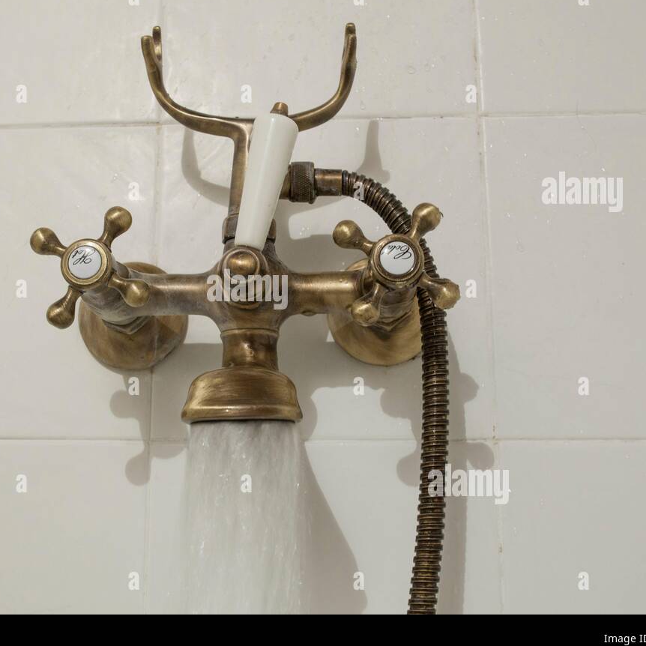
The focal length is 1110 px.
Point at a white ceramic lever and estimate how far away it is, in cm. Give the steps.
Location: (264, 177)
Edges: (248, 245), (279, 113)
Span in pixels = sqrt((279 - 248)^2 + (245 - 113)^2) = 136 px
Actual span: about 7.5 cm
Depth = focal length * actual span / span in pixels = 1110 * 7.5 / 136 = 61.2 cm
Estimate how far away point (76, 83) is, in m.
0.771
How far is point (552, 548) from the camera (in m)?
0.681
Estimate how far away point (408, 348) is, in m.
0.697
